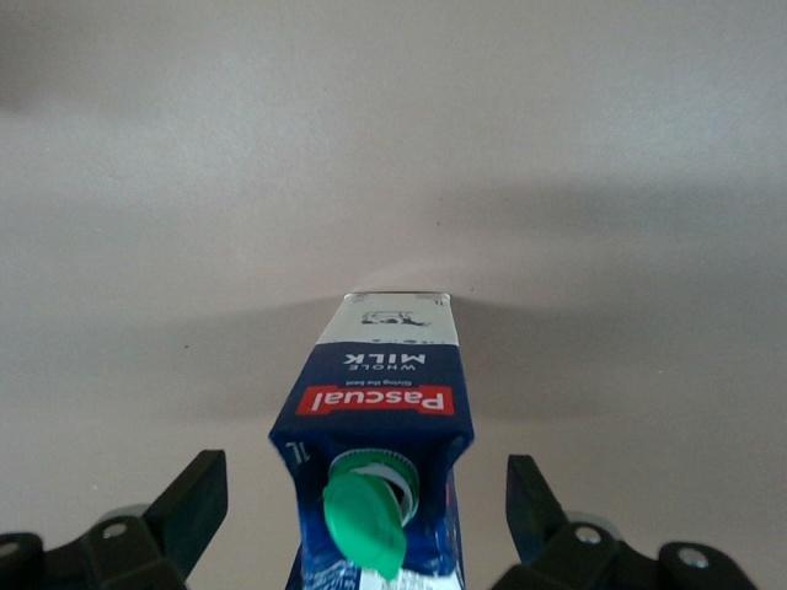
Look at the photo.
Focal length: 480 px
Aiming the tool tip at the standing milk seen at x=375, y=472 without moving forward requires 0.3 centimetres to the right and 0.8 centimetres up.
